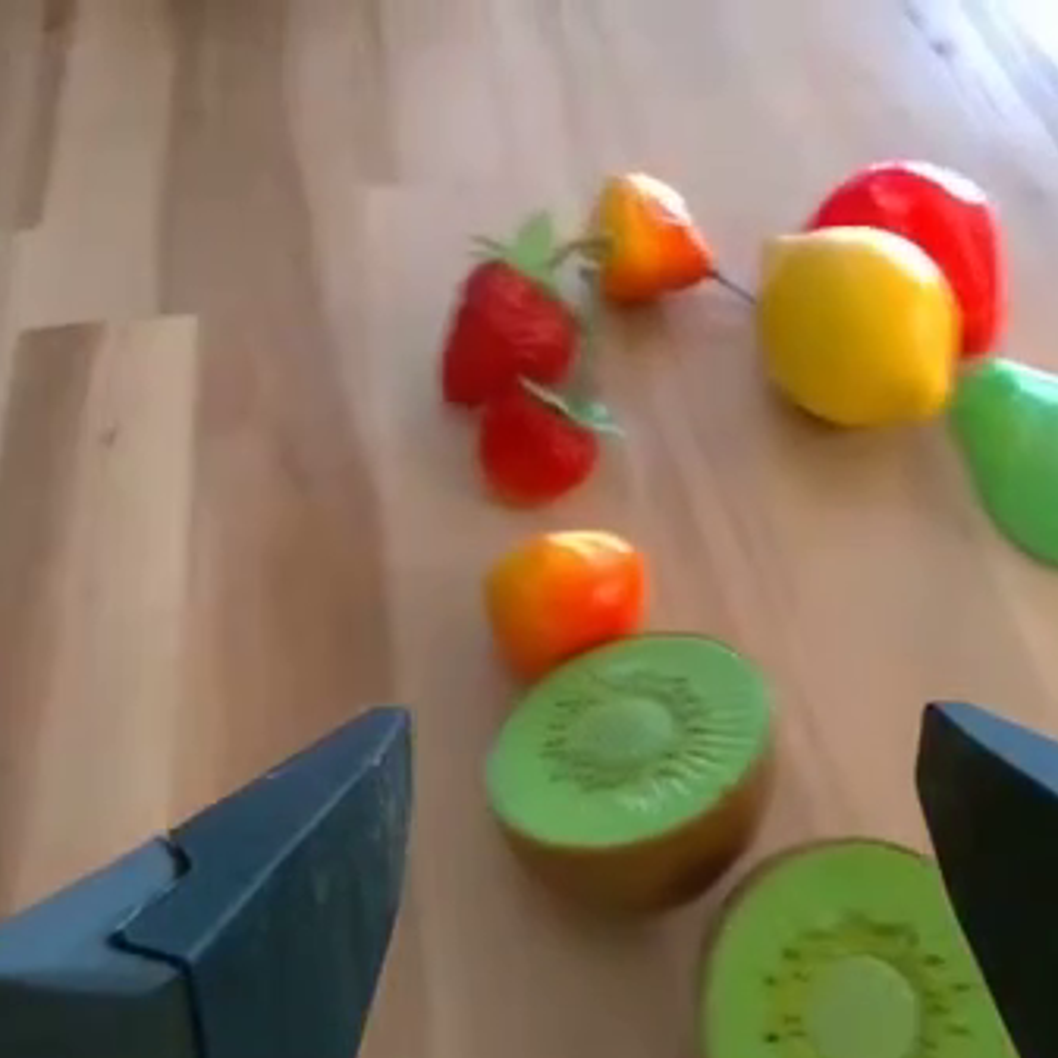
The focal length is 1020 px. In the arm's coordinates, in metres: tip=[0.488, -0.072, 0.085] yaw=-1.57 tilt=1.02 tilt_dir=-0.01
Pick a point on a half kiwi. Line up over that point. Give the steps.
Half kiwi: pixel (626, 770)
Going straight down, the gripper lands at: (640, 971)
Error right in the image ≈ -0.003 m
Error up in the image ≈ 0.022 m
Image right, in the arm's axes = (cos(yaw), sin(yaw)) = (cos(-1.57), sin(-1.57)) = (0.001, -1.000)
Image up, in the arm's axes = (-sin(yaw), cos(yaw)) = (1.000, 0.001)
Move = error right × image right + error up × image up = -0.003 × (0.001, -1.000) + 0.022 × (1.000, 0.001) = (0.022, 0.003) m
Goal = tip + move = (0.488, -0.072) + (0.022, 0.003) = (0.510, -0.069) m
Distance to move = √(0.022² + 0.003²) = 0.022 m
Lined up already (within 0.02 m)? 0.022 ≥ 0.02, so no
